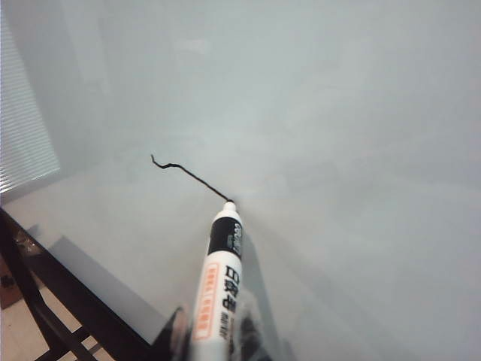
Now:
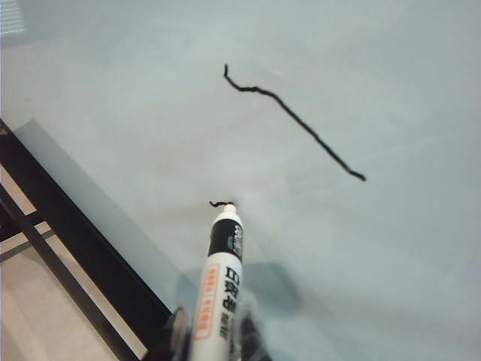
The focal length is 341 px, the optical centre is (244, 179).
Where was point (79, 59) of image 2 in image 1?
[78, 177]
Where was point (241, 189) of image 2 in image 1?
[188, 238]
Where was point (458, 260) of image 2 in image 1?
[301, 241]
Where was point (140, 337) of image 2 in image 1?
out of view
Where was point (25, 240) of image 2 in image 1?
[75, 358]
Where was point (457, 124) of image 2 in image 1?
[257, 154]
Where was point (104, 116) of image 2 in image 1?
[102, 214]
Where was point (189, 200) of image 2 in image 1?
[165, 261]
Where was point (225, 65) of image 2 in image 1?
[151, 154]
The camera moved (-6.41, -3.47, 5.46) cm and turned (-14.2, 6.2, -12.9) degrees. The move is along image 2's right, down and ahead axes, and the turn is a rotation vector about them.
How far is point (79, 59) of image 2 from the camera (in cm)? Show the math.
In image 1: (78, 177)
Lens distortion: small
With the camera's turn undone = (78, 177) rotated by (14.2, -6.2, 12.9) degrees = (35, 42)
Shift in x = 35 - 79 = -44 px
Pixels from centre = 35 - 244 = -209 px
Depth = (focal length * move right - pixels from centre * move ahead) / shift = (341 * (-6.41) - (-209) * 5.46) / (-44) = (-2185.81 - (-1141.14)) / (-44) = -1044.67 / (-44) = 23.7 cm
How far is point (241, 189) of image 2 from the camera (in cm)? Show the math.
In image 1: (188, 238)
Lens distortion: small
With the camera's turn undone = (188, 238) rotated by (14.2, -6.2, 12.9) degrees = (147, 135)
Shift in x = 147 - 241 = -94 px
Pixels from centre = 147 - 244 = -97 px
Depth = (focal length * move right - pixels from centre * move ahead) / shift = (341 * (-6.41) - (-97) * 5.46) / (-94) = (-2185.81 - (-529.62)) / (-94) = -1656.19 / (-94) = 17.6 cm
